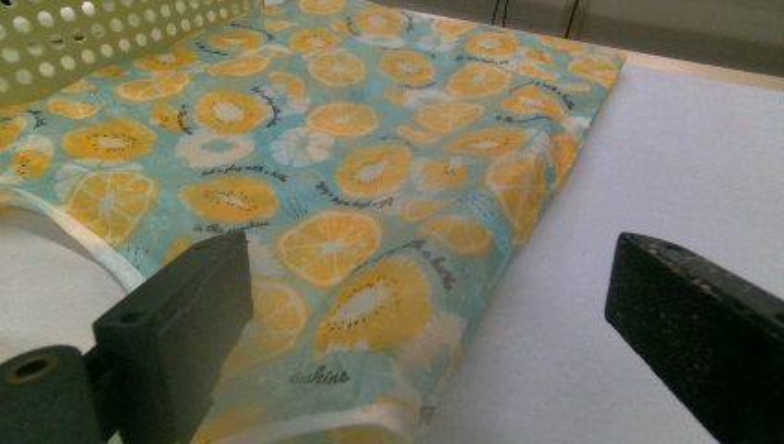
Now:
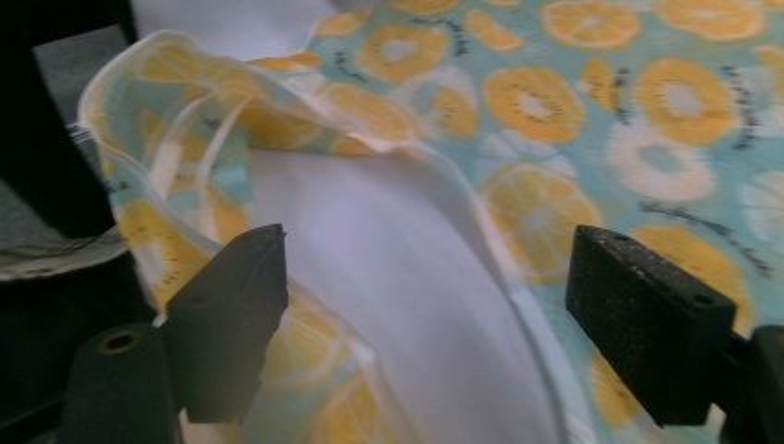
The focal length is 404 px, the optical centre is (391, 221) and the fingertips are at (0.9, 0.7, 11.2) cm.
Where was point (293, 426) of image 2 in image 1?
out of view
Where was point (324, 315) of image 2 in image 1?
out of view
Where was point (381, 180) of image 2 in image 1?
out of view
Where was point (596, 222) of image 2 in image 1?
[152, 187]
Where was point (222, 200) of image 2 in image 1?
out of view
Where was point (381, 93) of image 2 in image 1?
out of view
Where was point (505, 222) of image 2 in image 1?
[89, 216]
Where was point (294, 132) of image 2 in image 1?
out of view
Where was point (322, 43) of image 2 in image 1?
out of view
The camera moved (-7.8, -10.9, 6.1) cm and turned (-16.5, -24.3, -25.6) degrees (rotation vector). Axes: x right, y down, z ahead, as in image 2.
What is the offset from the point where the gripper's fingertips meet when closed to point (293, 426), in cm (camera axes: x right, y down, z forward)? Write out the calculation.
Match in image 1: out of view, so can't triangulate
Depth ≈ 12.5 cm
Right of the camera = (x - centre x) · depth / focal length = (293 - 391) · 12.5 / 404 = -3.0 cm
Down from the camera = (y - centre y) · depth / focal length = (426 - 221) · 12.5 / 404 = 6.3 cm
From the fingertips = (right, down, depth) - fingertips = (-3.0, 6.3, 12.5) - (0.9, 0.7, 11.2) = (-3.9, 5.6, 1.3) cm
If I closed now, would that point be between the fingertips? no
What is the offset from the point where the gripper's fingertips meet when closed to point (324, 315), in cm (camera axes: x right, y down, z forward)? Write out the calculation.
Match in image 1: out of view, so can't triangulate
Depth ≈ 14.8 cm
Right of the camera = (x - centre x) · depth / focal length = (324 - 391) · 14.8 / 404 = -2.5 cm
Down from the camera = (y - centre y) · depth / focal length = (315 - 221) · 14.8 / 404 = 3.4 cm
From the fingertips = (right, down, depth) - fingertips = (-2.5, 3.4, 14.8) - (0.9, 0.7, 11.2) = (-3.4, 2.7, 3.6) cm
If I closed now, would that point be between the fingertips? no
